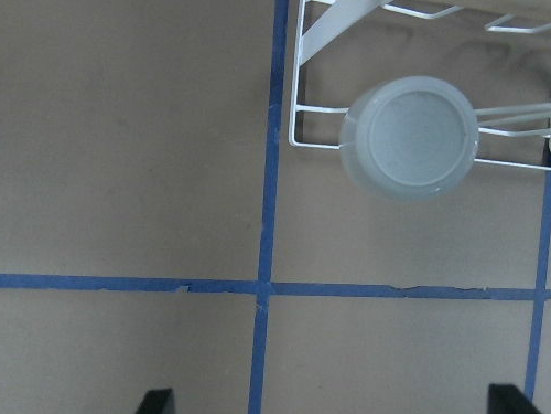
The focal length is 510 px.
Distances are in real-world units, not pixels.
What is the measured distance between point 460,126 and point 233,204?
188mm

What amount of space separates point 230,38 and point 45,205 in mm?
174

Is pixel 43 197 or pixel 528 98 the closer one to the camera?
pixel 43 197

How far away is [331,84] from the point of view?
38.1cm

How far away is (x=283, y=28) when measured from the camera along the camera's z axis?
373 mm

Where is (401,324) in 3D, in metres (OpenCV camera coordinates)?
(0.101, 0.094, 0.408)

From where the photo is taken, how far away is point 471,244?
0.413m

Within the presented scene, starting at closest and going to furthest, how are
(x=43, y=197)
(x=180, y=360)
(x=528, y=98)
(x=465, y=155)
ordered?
1. (x=465, y=155)
2. (x=43, y=197)
3. (x=180, y=360)
4. (x=528, y=98)

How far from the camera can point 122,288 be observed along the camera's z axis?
37.1cm

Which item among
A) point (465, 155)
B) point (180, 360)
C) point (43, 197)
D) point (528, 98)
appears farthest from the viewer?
point (528, 98)

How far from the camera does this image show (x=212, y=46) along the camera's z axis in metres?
0.367

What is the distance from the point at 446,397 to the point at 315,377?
4.54 inches

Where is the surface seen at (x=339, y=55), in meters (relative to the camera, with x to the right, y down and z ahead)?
(0.048, -0.112, 0.380)

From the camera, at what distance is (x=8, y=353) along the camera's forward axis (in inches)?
14.26

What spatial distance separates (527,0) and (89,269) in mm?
312

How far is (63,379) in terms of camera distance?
0.370 metres

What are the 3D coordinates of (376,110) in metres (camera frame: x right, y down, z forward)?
(0.047, -0.044, 0.237)

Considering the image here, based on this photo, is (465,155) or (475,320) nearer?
(465,155)

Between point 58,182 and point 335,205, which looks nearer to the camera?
point 58,182

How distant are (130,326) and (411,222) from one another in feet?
0.745

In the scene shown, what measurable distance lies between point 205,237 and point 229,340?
80 millimetres

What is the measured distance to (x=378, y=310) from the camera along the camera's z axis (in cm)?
40.4

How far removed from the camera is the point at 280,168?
382 mm
